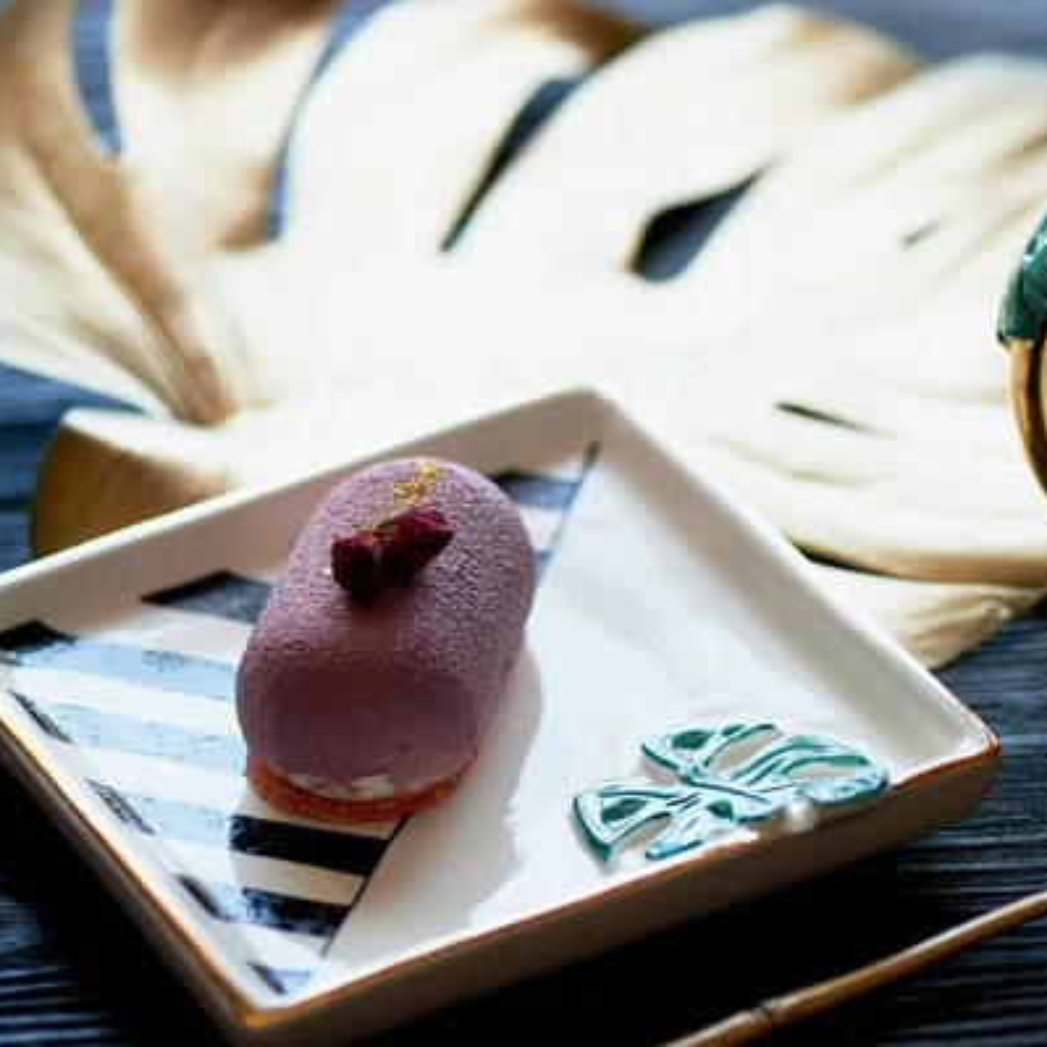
How wide is the purple mousse cake, so I know how far to open the claw?
Answer: ~46 millimetres
